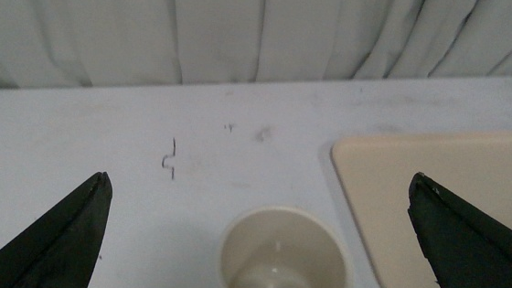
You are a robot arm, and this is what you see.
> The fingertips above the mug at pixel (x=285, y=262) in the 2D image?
yes
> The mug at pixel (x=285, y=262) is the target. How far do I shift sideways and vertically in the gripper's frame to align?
right: 0.051m, then down: 0.223m
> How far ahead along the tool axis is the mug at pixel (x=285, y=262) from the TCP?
approx. 0.133m
